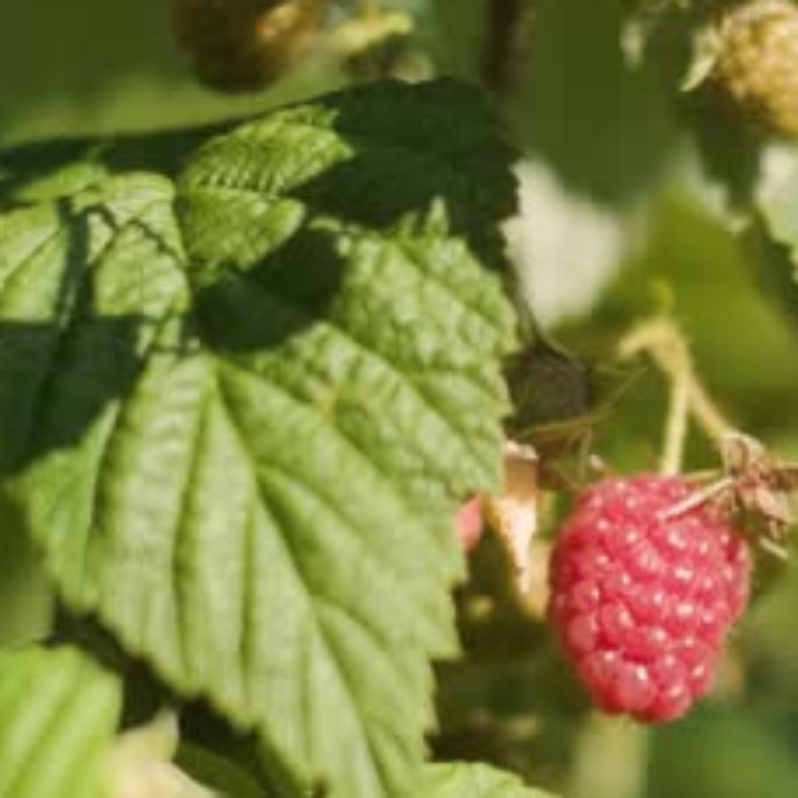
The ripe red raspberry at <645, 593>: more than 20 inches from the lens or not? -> Nope.
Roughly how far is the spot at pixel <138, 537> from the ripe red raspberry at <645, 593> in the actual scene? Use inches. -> 1.9 inches.
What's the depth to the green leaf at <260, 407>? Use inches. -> 11.3 inches.
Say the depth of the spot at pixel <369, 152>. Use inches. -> 11.9 inches.
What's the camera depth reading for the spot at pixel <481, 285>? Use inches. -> 11.5 inches.
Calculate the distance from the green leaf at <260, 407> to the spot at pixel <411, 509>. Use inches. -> 0.6 inches.
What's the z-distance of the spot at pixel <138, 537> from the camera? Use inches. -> 11.0 inches.
